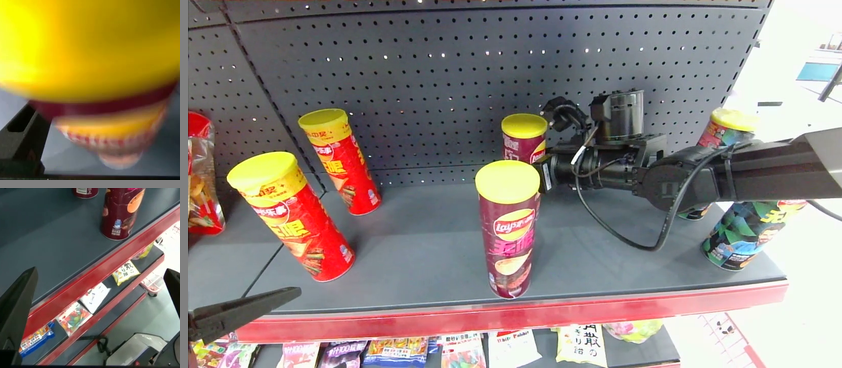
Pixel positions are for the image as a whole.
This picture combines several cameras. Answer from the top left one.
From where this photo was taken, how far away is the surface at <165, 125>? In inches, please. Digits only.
8.5

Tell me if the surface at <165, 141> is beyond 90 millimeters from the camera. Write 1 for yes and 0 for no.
1

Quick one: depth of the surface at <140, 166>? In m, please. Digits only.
0.196

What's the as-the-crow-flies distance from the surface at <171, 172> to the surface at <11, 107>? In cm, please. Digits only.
24.6

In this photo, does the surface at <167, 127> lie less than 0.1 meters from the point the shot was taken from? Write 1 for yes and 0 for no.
0

